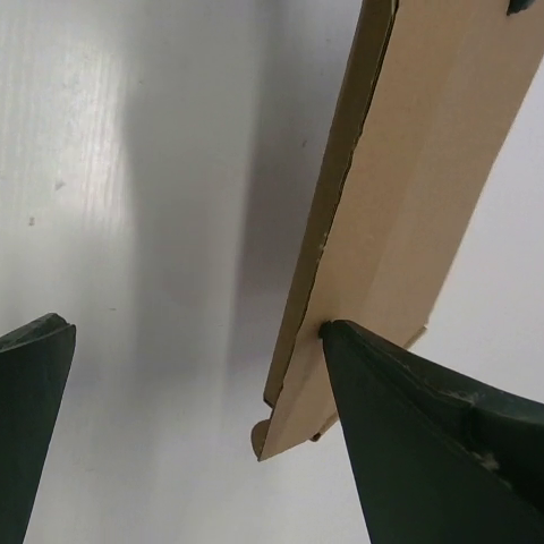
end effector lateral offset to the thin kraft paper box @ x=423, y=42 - 61 millimetres right
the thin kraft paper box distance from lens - 120 millimetres
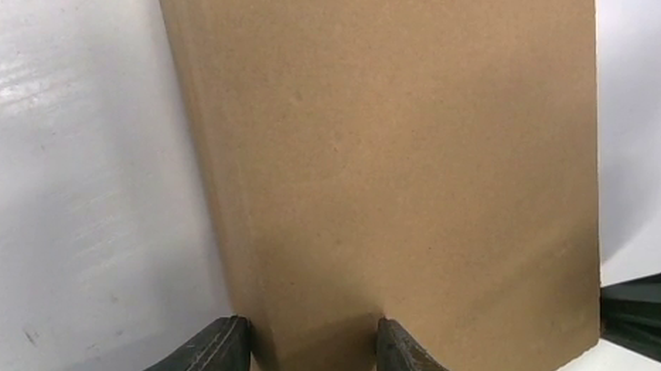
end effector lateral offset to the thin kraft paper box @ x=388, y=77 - 21 millimetres right
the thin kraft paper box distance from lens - 140 millimetres
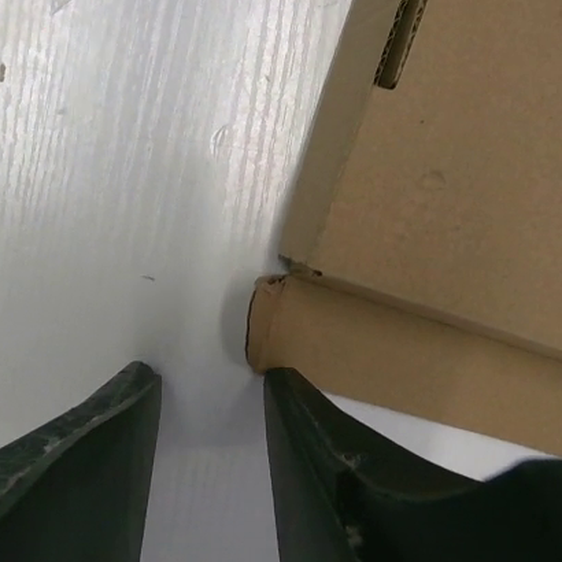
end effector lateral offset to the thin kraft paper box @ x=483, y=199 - 61 millimetres right
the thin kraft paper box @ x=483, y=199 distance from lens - 122 millimetres
